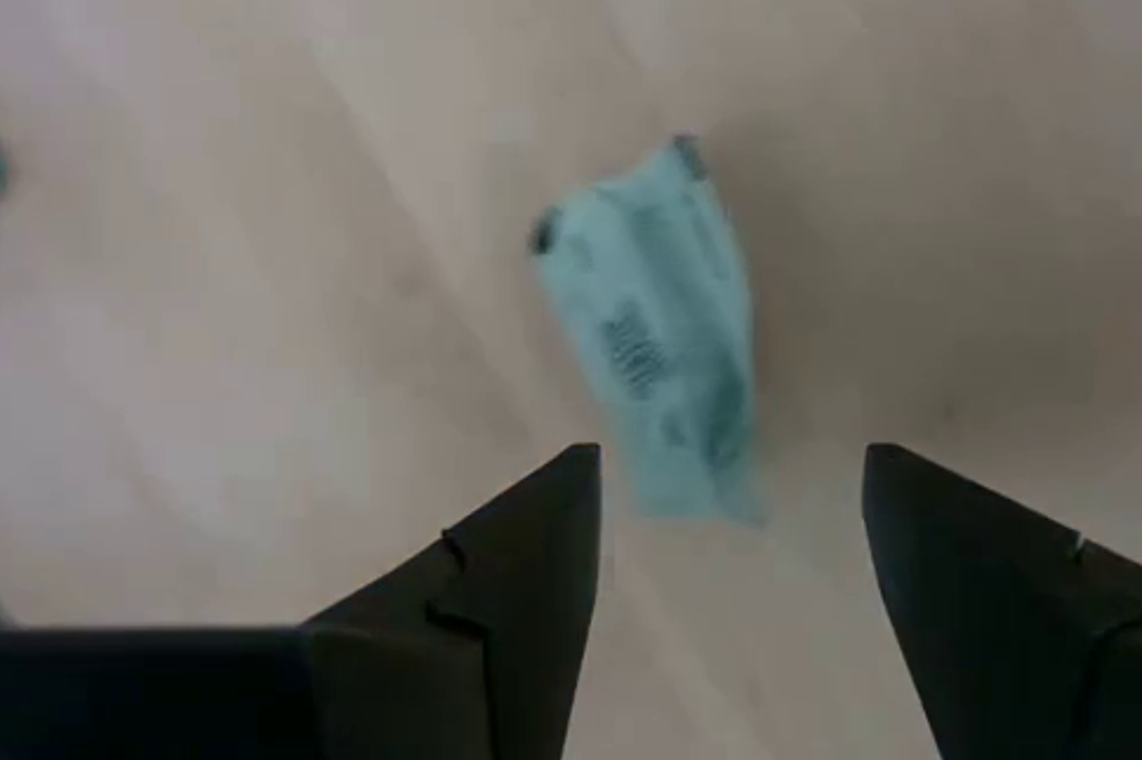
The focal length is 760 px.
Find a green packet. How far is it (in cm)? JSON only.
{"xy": [634, 243], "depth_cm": 11.6}
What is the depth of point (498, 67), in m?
0.117
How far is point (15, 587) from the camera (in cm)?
21.5
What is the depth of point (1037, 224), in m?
0.098
